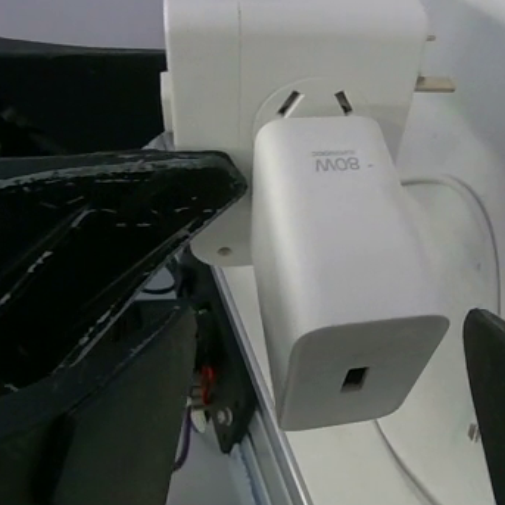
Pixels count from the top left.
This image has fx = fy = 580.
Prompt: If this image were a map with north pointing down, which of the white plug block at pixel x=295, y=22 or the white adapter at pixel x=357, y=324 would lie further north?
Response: The white adapter

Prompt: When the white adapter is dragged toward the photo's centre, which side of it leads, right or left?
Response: Left

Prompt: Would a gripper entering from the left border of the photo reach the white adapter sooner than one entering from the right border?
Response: No

